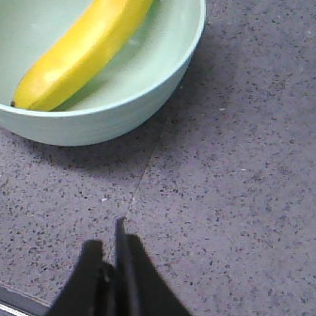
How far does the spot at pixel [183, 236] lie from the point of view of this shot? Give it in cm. 34.2 centimetres
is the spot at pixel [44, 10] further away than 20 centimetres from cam Yes
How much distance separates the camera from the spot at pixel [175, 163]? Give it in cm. 37.4 centimetres
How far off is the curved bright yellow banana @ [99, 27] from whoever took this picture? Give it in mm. 360 millimetres
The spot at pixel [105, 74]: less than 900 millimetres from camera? Yes
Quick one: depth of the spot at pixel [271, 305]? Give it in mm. 320 millimetres
